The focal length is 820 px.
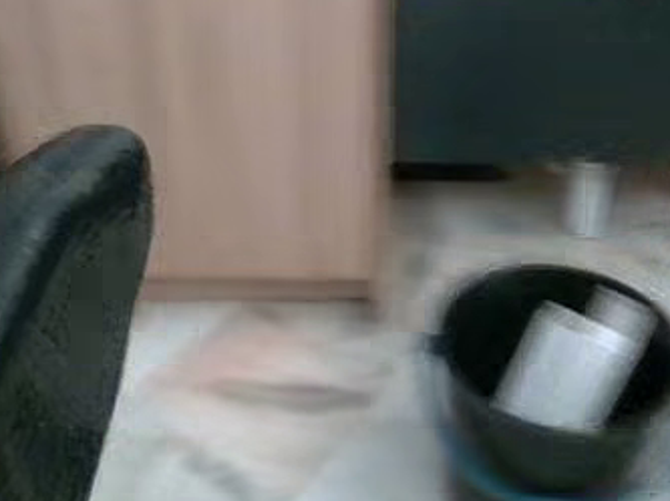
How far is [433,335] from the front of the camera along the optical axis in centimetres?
97.0

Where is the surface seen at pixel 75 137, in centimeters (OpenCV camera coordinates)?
(-2.8, -1.2, 8.6)

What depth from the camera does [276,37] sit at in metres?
1.10

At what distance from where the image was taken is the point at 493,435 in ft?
2.97

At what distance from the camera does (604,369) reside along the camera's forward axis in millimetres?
995

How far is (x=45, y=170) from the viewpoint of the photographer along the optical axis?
7.7cm

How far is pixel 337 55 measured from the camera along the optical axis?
1.11m

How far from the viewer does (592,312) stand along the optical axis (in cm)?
105.1

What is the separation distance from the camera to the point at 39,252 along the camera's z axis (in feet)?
0.22

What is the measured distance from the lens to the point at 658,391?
98.3 cm
